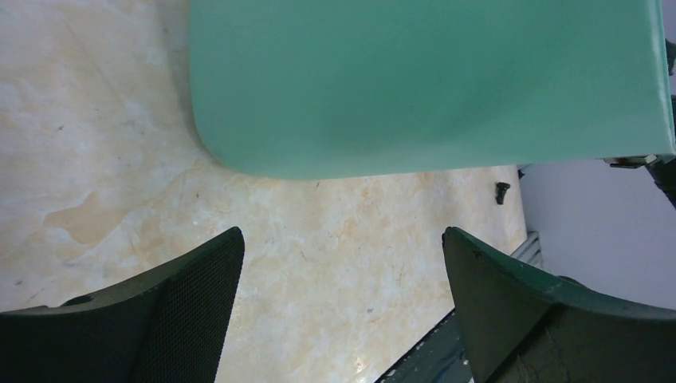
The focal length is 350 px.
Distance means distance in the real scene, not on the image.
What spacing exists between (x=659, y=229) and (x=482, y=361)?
2.637 feet

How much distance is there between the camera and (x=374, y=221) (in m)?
0.405

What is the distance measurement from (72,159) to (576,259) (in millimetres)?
922

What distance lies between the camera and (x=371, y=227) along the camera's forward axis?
39.9 centimetres

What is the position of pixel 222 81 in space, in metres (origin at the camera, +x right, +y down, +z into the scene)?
(-0.075, -0.067, 0.211)

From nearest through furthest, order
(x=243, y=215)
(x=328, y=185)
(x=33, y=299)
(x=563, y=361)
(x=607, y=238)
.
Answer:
(x=563, y=361)
(x=33, y=299)
(x=243, y=215)
(x=328, y=185)
(x=607, y=238)

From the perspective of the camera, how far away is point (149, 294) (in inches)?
3.10

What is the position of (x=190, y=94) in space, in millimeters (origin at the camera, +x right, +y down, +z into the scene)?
(-118, -74, 262)

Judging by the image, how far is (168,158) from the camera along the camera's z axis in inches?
9.73

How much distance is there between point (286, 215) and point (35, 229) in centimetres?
17.4

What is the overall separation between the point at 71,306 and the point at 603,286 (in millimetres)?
951

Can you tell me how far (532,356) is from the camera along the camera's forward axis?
7.8cm

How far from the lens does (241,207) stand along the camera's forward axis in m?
0.286

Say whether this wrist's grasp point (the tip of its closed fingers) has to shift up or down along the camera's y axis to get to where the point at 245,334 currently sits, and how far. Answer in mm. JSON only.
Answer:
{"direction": "down", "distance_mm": 97}

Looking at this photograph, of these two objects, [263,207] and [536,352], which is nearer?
[536,352]

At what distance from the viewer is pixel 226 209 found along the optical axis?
0.276 meters

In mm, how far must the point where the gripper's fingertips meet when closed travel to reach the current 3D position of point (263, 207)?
167

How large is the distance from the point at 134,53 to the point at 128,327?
0.231 m

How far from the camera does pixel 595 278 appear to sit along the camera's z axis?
2.501 feet

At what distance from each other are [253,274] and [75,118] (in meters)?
0.166

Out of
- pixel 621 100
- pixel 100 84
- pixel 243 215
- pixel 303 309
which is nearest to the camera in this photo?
pixel 621 100

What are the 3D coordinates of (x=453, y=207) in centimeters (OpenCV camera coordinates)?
(17.4, 2.6, 54.4)

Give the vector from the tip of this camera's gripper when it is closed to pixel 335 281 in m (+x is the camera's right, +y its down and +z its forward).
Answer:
(-0.009, 0.073, 0.205)

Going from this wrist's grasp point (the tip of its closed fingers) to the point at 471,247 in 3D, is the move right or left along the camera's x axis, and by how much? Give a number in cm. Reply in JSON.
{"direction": "right", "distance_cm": 4.4}

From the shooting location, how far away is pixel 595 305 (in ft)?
0.222

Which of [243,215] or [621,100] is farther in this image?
[243,215]

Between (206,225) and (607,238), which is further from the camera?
(607,238)
